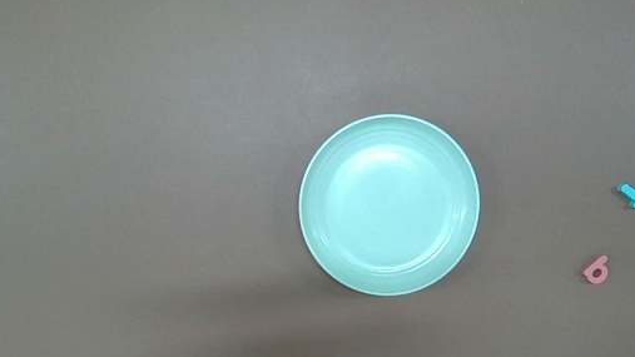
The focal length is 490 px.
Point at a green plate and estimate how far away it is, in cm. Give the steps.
Position in the image: (390, 197)
Endpoints: (299, 204), (479, 204)
Span in pixels = 479 − 299 = 180 px
Physical span ≈ 19.6 cm
Distance from the camera = focal length × physical span / span in pixels = 490 × 19.6 / 180 = 53.4 cm
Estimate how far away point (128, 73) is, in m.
0.527
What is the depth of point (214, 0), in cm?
51.8
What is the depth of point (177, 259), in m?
0.556
